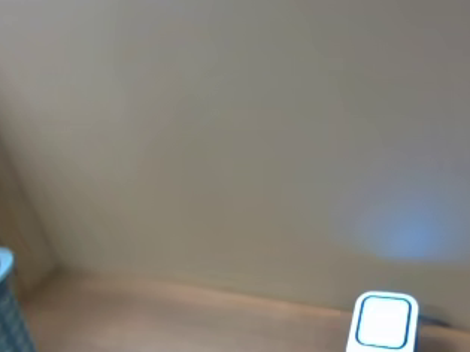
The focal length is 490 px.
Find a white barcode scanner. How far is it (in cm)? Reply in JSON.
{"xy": [384, 331], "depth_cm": 68.6}
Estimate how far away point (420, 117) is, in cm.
60.7
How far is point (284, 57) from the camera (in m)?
0.650
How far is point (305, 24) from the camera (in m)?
0.613
